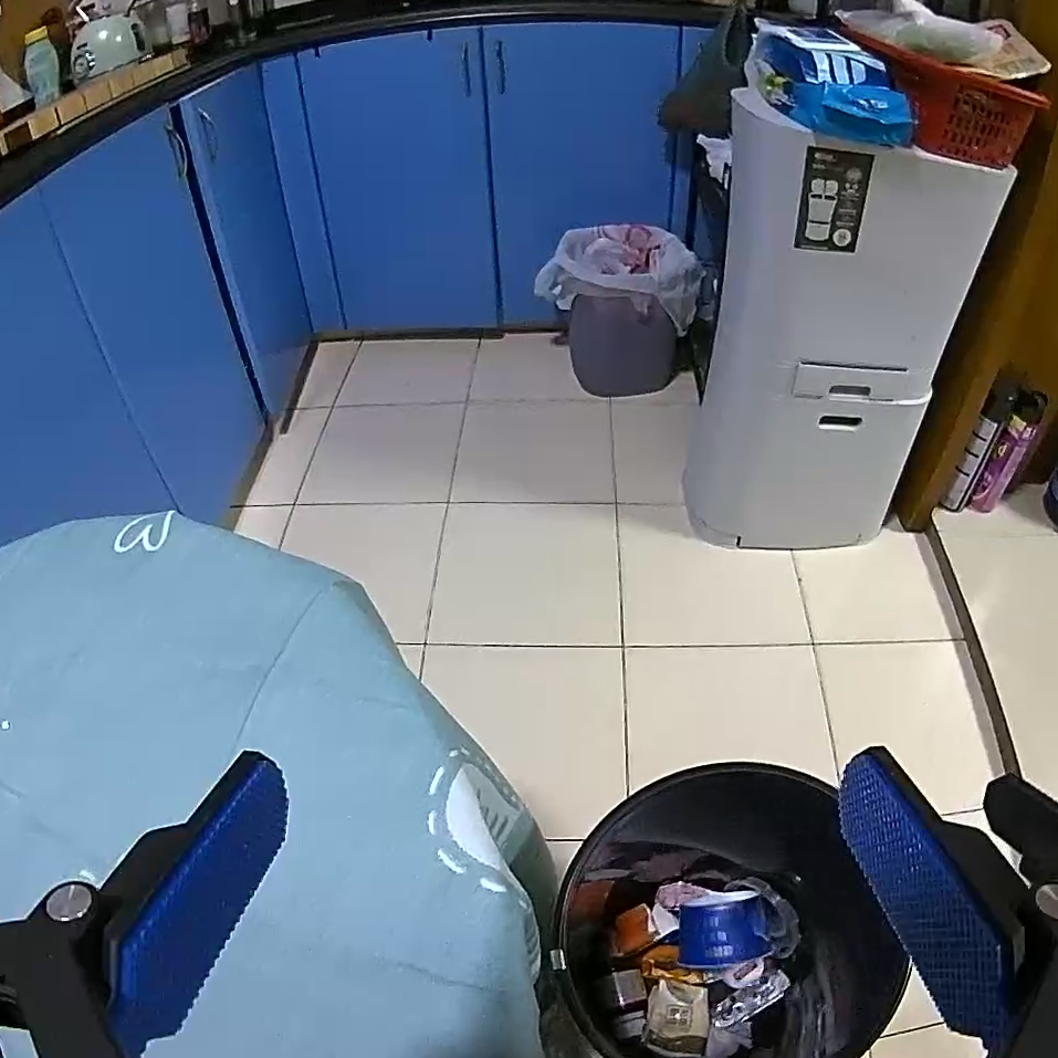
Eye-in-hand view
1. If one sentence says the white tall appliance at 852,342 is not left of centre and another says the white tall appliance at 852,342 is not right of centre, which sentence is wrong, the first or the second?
the second
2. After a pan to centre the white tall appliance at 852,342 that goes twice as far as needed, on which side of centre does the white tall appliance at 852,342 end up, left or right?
left
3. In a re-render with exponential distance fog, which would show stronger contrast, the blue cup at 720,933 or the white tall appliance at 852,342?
the blue cup
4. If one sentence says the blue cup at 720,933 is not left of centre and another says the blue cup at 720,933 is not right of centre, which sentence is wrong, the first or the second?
the second
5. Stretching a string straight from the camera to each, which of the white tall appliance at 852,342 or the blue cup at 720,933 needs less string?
the blue cup
